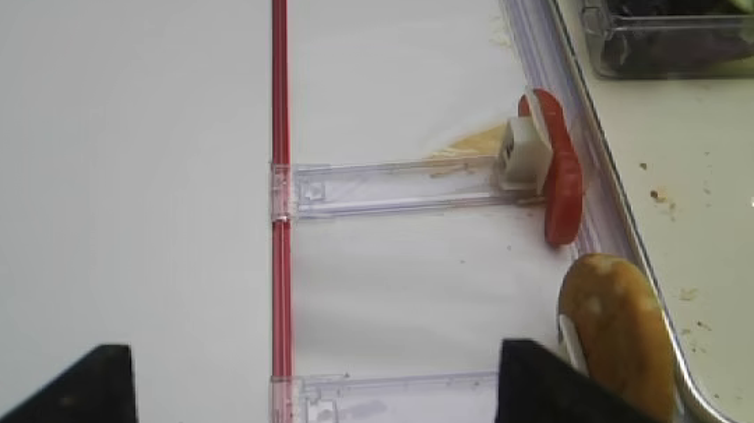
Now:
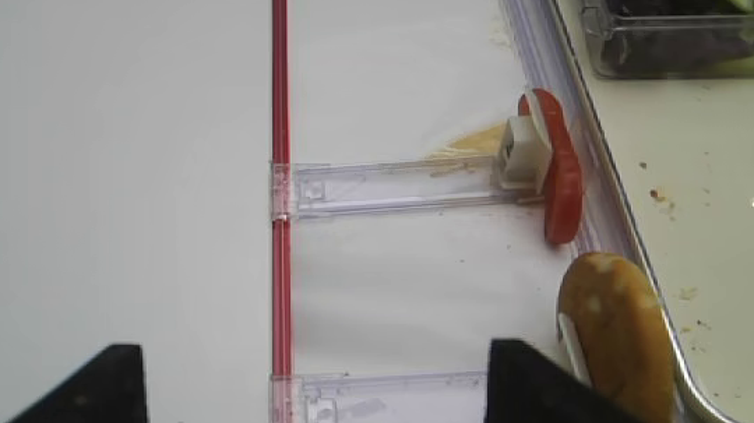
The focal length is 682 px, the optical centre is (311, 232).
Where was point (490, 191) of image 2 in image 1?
[491, 192]
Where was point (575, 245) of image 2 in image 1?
[576, 246]
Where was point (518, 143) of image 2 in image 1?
[519, 143]
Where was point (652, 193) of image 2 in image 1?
[653, 194]
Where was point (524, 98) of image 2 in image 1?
[524, 98]
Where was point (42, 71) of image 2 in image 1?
[41, 72]
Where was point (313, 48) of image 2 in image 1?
[313, 48]
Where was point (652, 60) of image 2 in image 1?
[653, 60]
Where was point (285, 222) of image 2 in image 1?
[285, 223]
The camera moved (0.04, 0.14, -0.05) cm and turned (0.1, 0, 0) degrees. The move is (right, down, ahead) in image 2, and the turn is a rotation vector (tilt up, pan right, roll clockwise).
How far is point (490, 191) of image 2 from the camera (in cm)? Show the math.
In image 1: (491, 192)
Lens distortion: small
Without the rotation = (491, 192) rotated by (-0.1, 0, 0) degrees = (491, 193)
Shift in y = 193 - 191 = 2 px, too small to triangulate
Depth ≈ 40.0 cm
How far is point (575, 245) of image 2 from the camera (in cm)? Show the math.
In image 1: (576, 246)
Lens distortion: small
Without the rotation = (576, 246) rotated by (-0.1, 0, 0) degrees = (576, 247)
Shift in y = 247 - 245 = 2 px, too small to triangulate
Depth ≈ 37.5 cm
